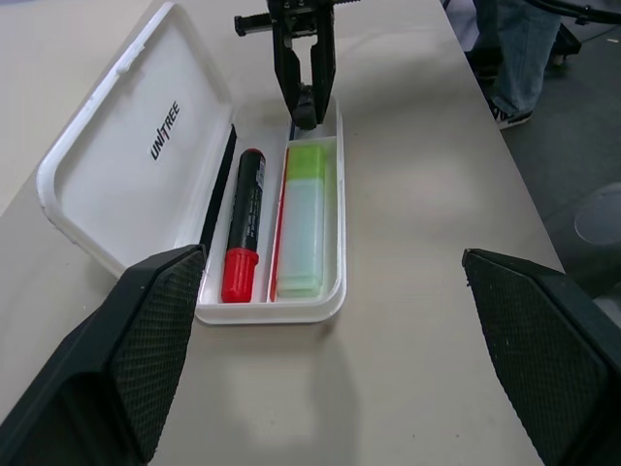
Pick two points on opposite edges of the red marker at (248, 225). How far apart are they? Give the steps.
Actual span: about 1.7 cm
Endpoints: (230, 224), (258, 227)
Span in pixels = sqrt((258 - 230)^2 + (227 - 224)^2) = 28 px
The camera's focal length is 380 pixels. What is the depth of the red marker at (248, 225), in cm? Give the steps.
Distance = focal length * actual span / span in pixels = 380 * 1.7 / 28 = 23.1 cm
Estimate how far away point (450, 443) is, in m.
0.165
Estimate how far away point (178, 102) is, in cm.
24.2
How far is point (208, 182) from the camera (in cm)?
25.6
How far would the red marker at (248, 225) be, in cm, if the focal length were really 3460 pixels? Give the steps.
Distance = focal length * actual span / span in pixels = 3460 * 1.7 / 28 = 210.1 cm
